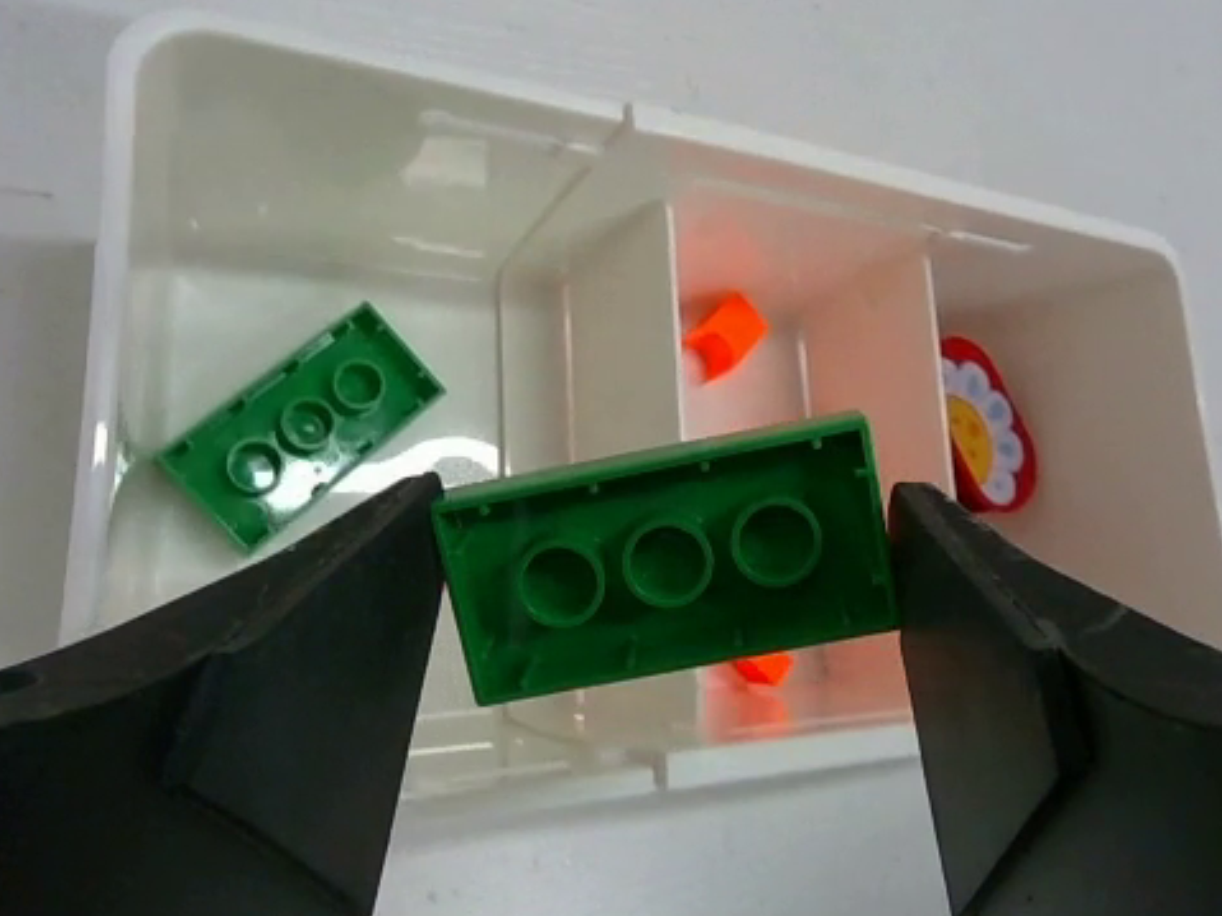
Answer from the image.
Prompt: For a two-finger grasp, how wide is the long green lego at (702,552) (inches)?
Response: Something like 1.2 inches.

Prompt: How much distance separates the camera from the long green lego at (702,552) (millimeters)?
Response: Depth: 141 millimeters.

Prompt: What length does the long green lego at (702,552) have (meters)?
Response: Maybe 0.061 meters.

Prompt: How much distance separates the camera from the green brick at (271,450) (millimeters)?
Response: Estimated at 239 millimeters.

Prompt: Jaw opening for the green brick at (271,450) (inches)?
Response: I'd estimate 1.2 inches.

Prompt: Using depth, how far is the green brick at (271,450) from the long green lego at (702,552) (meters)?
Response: Best guess: 0.144 meters.

